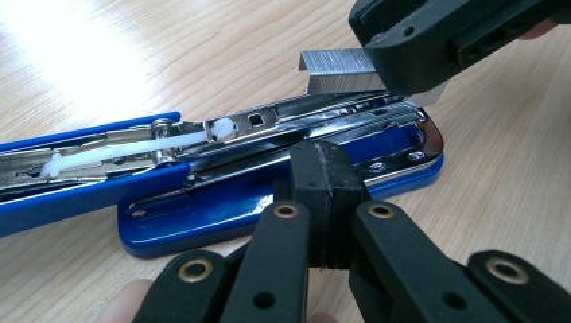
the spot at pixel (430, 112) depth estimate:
15.1 cm
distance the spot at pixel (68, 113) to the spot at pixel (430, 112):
18.3 cm
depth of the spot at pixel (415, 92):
8.6 cm
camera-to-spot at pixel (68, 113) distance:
14.4 cm
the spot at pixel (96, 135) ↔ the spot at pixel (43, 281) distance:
5.5 cm
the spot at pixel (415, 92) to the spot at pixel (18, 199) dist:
11.7 cm
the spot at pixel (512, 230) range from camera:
11.7 cm
